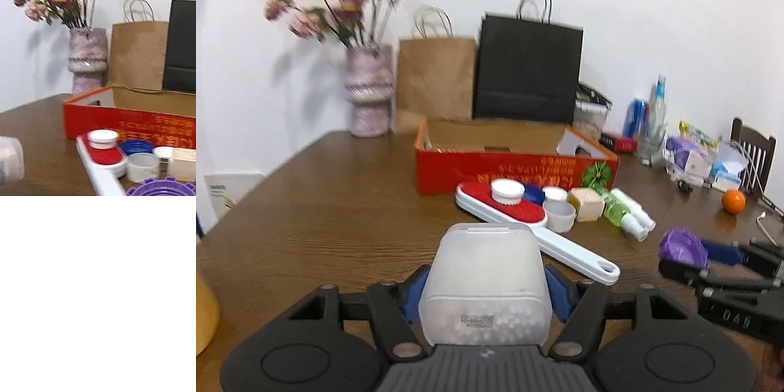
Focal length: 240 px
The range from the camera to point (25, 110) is 71.7 centimeters.
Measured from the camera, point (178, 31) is 62.7 centimeters away.
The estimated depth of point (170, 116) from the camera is 36.2 centimeters.
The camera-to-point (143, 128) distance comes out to 38.6 centimeters.
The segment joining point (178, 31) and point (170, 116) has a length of 35.5 centimeters.
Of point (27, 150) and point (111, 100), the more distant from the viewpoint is point (111, 100).
